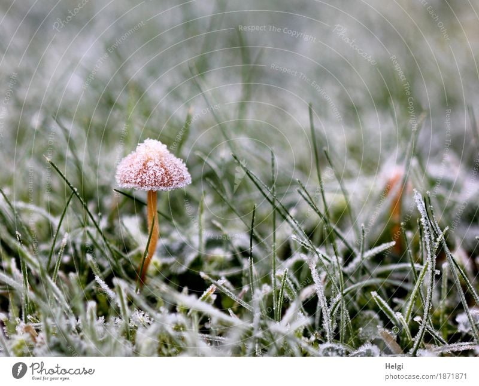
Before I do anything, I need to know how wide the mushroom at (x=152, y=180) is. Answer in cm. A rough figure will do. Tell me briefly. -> Close to 2cm.
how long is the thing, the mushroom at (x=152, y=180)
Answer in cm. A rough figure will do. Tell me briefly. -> Probably 5cm.
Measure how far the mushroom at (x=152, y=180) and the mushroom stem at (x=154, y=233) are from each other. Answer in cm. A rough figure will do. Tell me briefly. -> About 3cm.
